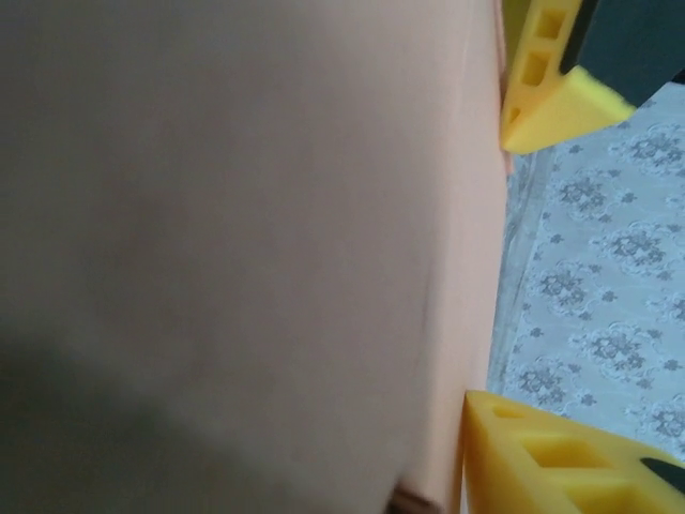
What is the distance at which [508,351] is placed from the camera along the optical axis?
44.6 cm

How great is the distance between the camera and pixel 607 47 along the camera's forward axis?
0.118m

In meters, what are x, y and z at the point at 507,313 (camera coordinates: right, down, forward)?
(0.161, 0.055, 0.411)

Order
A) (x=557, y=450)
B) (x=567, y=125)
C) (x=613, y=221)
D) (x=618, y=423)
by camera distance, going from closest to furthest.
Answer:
(x=557, y=450) < (x=567, y=125) < (x=618, y=423) < (x=613, y=221)

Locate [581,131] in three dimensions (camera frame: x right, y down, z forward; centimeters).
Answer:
(8.1, -4.3, 14.2)

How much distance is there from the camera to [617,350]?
449 mm

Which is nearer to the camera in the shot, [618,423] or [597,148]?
[618,423]

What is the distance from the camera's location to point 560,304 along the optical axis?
1.596 feet

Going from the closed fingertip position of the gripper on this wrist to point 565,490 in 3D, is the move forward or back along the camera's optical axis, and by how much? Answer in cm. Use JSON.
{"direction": "back", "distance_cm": 3.7}

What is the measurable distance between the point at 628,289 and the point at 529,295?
0.102m

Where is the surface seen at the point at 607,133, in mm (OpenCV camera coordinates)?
(319, -150, 502)

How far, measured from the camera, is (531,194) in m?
0.408

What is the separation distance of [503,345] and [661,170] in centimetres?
27.4

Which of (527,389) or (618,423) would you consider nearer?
(618,423)

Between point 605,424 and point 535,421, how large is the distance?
1.519ft

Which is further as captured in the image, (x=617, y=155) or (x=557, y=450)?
(x=617, y=155)

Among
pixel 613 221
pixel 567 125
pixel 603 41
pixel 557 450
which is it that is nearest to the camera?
pixel 557 450

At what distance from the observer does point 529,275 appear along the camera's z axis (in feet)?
1.532

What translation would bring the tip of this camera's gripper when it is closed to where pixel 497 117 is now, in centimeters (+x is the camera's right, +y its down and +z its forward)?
(5.3, -8.5, 5.3)

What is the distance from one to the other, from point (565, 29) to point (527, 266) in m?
0.367

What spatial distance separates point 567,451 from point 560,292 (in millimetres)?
471

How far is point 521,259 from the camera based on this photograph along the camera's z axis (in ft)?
1.379

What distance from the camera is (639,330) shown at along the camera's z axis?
0.443 metres

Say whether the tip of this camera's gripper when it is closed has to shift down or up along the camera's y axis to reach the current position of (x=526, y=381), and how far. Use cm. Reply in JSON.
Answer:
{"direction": "down", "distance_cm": 11.0}

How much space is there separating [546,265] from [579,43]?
1.417 ft

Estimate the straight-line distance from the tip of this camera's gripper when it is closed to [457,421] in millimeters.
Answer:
24

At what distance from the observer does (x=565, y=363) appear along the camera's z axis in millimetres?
470
